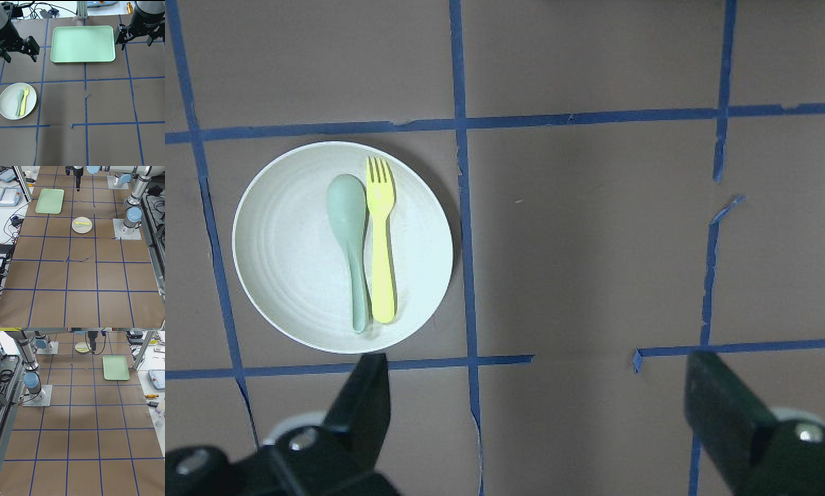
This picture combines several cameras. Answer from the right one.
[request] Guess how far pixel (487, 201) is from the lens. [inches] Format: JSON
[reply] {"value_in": 18.3}
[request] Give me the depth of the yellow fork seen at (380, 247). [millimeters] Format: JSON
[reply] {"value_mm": 463}
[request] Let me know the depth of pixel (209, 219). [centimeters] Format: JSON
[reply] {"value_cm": 46.5}
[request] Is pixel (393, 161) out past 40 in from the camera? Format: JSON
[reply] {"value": false}
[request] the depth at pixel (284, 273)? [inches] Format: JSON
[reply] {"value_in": 18.8}
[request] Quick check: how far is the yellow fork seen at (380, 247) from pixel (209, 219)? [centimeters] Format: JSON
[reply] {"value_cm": 16.3}
